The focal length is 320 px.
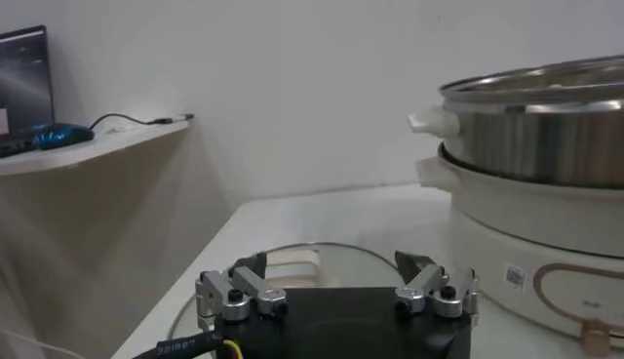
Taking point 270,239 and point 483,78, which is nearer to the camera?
point 483,78

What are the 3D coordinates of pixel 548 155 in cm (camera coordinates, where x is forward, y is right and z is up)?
(23.9, 17.6, 2.0)

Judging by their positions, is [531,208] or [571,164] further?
[531,208]

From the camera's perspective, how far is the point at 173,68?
70.1 centimetres

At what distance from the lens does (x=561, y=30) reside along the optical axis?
0.58m

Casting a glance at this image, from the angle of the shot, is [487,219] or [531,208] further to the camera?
[487,219]

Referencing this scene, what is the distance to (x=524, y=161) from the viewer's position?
25.5 centimetres

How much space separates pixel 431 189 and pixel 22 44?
3.130ft

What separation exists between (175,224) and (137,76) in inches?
14.38

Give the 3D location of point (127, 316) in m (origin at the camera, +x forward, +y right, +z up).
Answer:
(0.946, -0.560, -0.399)

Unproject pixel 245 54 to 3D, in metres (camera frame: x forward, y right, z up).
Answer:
(0.672, -0.147, 0.270)

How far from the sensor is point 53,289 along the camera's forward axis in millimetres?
948

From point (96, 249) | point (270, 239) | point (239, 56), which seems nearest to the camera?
point (270, 239)

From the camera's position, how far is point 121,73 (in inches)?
28.35

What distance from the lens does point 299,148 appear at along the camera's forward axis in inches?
28.33

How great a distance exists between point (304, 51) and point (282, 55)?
48 mm

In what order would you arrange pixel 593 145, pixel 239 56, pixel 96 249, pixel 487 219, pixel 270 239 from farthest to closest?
1. pixel 96 249
2. pixel 239 56
3. pixel 270 239
4. pixel 487 219
5. pixel 593 145

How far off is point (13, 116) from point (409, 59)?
2.948ft

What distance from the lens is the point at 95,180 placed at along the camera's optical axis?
0.81 m

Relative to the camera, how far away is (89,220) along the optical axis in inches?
33.61

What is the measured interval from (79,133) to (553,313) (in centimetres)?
69.5

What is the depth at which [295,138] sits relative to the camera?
0.71 m

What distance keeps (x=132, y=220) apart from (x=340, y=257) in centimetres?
63.9
